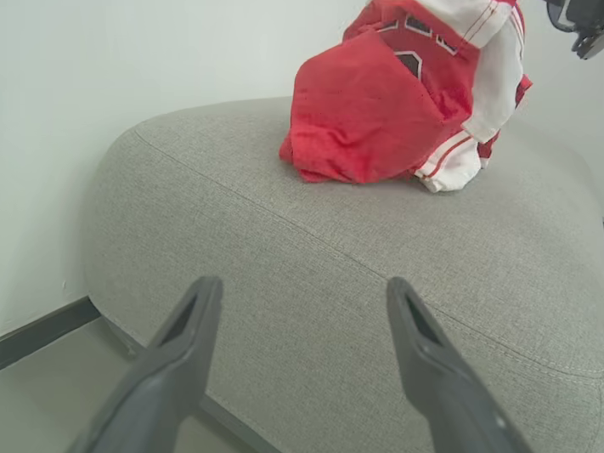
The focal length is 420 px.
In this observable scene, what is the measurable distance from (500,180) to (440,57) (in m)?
0.200

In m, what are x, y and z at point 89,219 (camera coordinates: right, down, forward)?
(-0.230, -0.007, 0.447)

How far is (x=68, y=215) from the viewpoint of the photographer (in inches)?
19.12

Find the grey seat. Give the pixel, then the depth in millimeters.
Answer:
(519, 275), 343 millimeters

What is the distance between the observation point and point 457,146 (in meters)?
0.402

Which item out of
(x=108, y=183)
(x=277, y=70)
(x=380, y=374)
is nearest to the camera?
(x=380, y=374)

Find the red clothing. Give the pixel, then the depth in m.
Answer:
(400,105), 0.353 m

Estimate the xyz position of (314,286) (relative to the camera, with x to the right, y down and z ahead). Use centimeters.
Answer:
(1.1, 4.9, 33.4)

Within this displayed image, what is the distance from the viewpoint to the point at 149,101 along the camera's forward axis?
19.95 inches

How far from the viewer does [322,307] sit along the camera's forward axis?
0.332m

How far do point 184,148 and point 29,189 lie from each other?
177 mm

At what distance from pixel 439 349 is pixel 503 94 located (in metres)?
0.347

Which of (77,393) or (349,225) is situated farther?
(77,393)

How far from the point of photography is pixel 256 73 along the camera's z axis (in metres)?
0.654

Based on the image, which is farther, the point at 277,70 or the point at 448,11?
the point at 277,70

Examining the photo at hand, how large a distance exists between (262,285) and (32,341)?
360 millimetres

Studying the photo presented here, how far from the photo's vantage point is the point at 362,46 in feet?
1.217

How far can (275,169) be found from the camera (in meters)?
0.390

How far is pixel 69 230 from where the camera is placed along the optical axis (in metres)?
0.495
